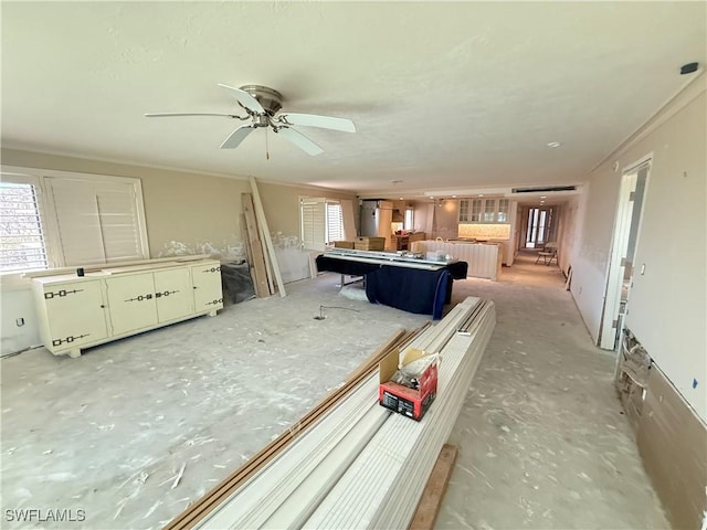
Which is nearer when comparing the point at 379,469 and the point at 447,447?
the point at 379,469

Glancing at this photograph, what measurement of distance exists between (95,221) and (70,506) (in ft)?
11.6

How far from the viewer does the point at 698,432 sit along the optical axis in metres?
1.31

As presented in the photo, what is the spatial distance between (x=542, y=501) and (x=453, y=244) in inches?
249

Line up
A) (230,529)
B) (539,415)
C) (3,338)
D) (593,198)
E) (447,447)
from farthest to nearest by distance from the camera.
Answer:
(593,198) → (3,338) → (539,415) → (447,447) → (230,529)

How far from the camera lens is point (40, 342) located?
11.1 feet

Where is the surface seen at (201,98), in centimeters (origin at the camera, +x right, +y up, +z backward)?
(-103, 113, -190)

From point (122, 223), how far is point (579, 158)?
6.44 metres

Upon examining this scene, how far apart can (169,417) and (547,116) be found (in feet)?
12.4

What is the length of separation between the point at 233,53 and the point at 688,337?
2.80 m

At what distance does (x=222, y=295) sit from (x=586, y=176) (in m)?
7.04

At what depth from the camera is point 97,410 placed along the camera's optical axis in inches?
89.1

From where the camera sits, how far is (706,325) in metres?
1.37

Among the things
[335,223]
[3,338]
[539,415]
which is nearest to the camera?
[539,415]

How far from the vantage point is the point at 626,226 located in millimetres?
3182

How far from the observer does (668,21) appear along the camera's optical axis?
1128 mm

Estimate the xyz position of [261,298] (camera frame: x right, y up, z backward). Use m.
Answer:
(-1.77, -0.64, -5.36)

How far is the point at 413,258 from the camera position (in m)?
4.76

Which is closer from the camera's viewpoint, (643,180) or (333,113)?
(333,113)

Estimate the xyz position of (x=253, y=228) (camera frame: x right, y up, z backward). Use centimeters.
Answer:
(-200, 74, -559)

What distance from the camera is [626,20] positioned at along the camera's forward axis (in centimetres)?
113

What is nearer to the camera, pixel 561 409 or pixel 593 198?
pixel 561 409

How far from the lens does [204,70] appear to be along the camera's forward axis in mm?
1524
